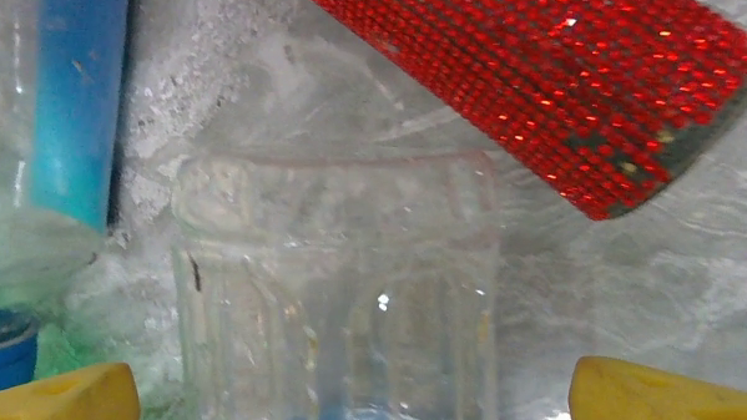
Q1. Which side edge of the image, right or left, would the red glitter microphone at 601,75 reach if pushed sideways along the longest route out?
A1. left

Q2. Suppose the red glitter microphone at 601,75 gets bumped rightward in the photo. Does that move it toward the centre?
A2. no

